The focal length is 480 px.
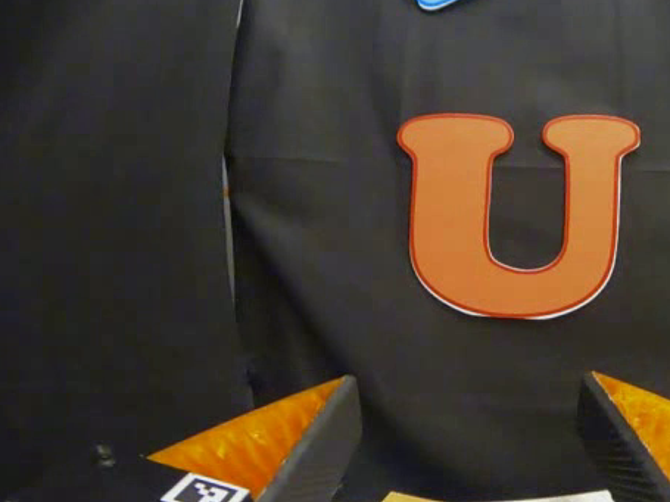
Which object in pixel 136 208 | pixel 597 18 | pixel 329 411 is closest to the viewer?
pixel 329 411

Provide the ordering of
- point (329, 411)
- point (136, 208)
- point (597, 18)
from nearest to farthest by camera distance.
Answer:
point (329, 411) → point (597, 18) → point (136, 208)

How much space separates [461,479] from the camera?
1.904 feet

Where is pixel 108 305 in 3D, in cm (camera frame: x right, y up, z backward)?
(-30.1, -9.0, -56.0)

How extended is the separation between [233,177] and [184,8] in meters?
0.285

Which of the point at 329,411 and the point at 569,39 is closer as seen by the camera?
the point at 329,411

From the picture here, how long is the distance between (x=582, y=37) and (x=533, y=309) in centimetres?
39.0

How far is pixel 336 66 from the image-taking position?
1.977 ft

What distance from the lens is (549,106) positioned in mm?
489

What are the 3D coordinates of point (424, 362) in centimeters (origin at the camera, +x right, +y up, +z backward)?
(10.6, -16.4, -58.0)

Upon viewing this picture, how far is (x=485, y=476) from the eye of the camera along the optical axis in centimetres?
56.5

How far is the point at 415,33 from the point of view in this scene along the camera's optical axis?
1.827ft

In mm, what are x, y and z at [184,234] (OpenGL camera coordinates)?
(-208, 17, -623)

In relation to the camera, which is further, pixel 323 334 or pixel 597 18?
pixel 323 334

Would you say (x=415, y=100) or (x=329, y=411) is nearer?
(x=329, y=411)

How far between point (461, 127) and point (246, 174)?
30.9 cm

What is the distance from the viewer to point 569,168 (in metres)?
0.484

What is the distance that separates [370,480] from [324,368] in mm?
218

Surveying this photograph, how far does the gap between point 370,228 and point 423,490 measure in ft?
1.459

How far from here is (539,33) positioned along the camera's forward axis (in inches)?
19.02

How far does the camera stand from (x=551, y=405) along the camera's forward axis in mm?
517

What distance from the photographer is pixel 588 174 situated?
476 millimetres

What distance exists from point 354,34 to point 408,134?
19.2cm
